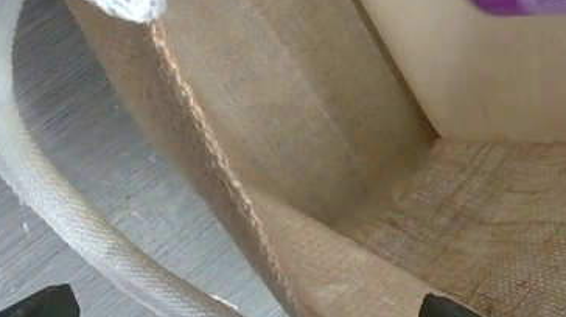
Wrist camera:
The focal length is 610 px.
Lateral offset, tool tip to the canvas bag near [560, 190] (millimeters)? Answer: Right 148 mm
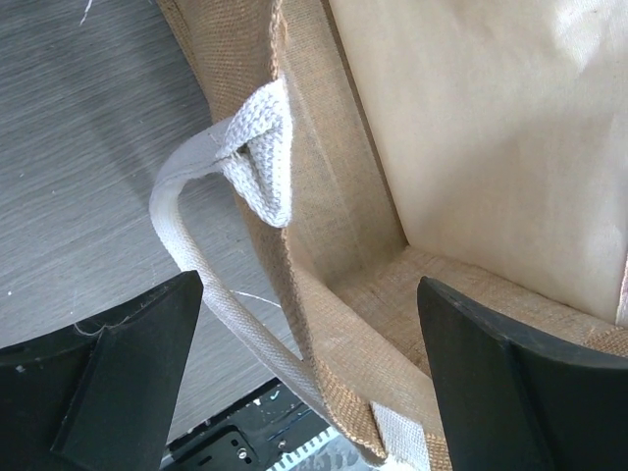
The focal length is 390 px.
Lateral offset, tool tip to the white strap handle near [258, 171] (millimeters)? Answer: Left 11 mm
